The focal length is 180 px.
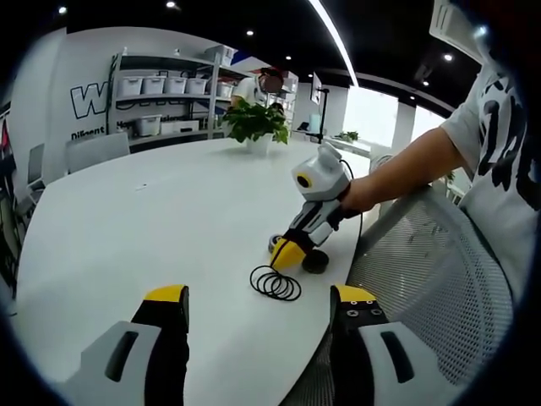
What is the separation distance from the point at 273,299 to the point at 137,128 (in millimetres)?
2564

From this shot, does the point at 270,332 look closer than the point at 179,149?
Yes

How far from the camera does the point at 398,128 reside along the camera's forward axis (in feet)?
12.46

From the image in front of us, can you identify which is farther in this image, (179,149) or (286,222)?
(179,149)

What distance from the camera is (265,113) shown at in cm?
86.9

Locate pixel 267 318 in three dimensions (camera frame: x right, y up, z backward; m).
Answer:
(0.000, -0.140, -0.192)

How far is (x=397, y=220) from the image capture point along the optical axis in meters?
0.29

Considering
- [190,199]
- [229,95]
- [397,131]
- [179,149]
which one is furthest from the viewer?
[397,131]

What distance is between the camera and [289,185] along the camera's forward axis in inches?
23.34

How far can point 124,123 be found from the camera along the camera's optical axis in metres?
1.70

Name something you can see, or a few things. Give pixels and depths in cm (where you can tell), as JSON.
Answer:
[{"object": "mesh chair", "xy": [423, 271]}, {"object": "potted plant", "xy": [255, 123], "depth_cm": 84.8}]

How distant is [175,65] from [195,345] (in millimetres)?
2972

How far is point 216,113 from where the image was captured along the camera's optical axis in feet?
9.19

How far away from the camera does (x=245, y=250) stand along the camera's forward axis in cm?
29.9

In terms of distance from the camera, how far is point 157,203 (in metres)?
0.39

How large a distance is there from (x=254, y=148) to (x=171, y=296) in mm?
933

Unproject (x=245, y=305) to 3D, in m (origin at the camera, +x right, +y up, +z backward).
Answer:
(-0.028, -0.129, -0.206)

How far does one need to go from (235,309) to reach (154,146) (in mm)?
2779
